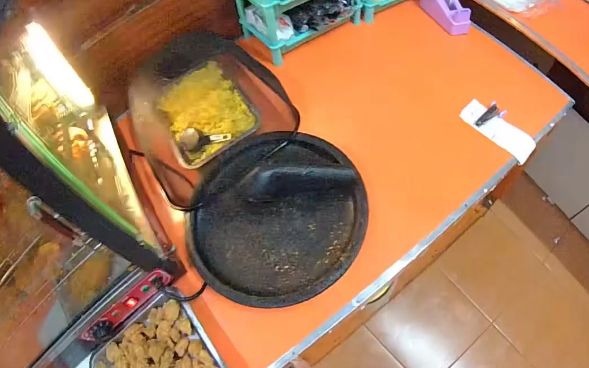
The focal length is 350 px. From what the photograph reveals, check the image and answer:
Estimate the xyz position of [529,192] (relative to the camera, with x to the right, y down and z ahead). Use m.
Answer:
(1.137, 0.025, 1.417)

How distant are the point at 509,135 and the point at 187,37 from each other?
2.822 ft

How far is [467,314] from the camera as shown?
1249mm

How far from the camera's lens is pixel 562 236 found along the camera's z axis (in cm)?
130.8

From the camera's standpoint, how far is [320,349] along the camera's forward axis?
43.55 inches

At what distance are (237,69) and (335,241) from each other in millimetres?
512

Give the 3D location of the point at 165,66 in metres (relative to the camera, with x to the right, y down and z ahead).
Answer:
(-0.358, -0.312, 0.853)

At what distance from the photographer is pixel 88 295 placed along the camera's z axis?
51.3 cm

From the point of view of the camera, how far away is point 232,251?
2.092 ft

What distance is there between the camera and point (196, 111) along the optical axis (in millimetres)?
810

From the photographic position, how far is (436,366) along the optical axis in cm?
118.2

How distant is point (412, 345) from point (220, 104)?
114.1 cm

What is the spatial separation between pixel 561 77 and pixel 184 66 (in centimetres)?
133.0

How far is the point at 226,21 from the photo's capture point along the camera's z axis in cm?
86.8

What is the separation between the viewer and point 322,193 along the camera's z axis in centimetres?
63.2

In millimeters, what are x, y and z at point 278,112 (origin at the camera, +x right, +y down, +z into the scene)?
(-38, -156, 752)
